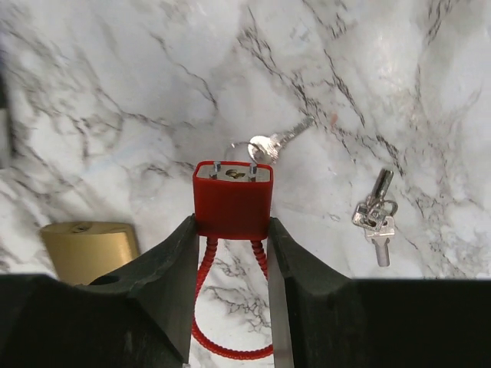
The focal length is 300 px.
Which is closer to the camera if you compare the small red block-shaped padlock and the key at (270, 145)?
small red block-shaped padlock
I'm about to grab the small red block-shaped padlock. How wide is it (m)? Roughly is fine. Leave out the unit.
0.03
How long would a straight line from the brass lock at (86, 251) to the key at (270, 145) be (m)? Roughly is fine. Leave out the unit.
0.15
